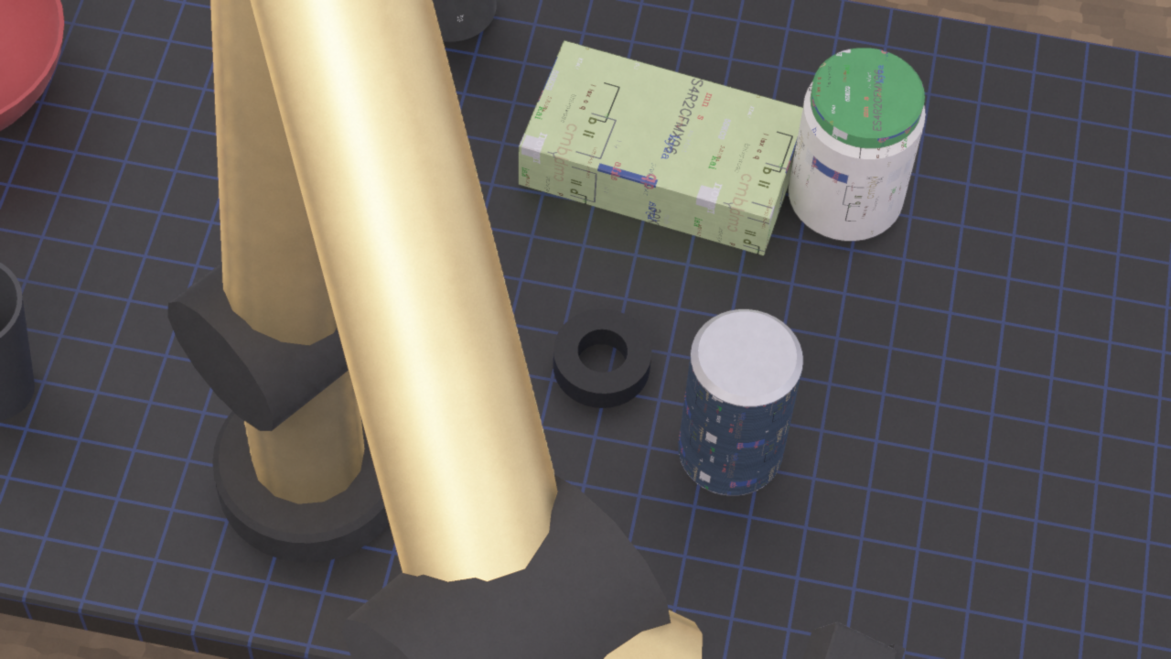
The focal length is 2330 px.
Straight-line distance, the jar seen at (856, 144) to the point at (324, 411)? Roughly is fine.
roughly 0.4 m

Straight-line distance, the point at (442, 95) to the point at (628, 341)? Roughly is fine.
roughly 0.6 m

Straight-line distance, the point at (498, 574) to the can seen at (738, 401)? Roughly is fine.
roughly 0.5 m

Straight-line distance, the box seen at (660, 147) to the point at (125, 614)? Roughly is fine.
roughly 0.5 m

